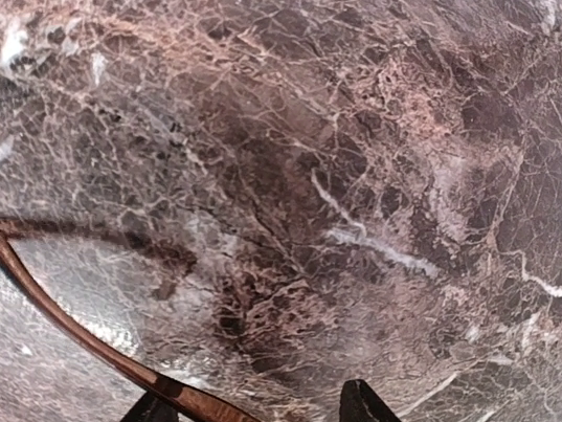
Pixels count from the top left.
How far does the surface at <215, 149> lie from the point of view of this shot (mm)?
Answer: 97 millimetres
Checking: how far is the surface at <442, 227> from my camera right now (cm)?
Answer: 11.8 centimetres
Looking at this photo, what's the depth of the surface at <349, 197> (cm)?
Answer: 10.8 centimetres
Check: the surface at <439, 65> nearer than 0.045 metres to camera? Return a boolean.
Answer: false
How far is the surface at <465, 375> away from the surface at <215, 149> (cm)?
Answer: 14.2 centimetres
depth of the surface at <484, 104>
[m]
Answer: 0.113 metres
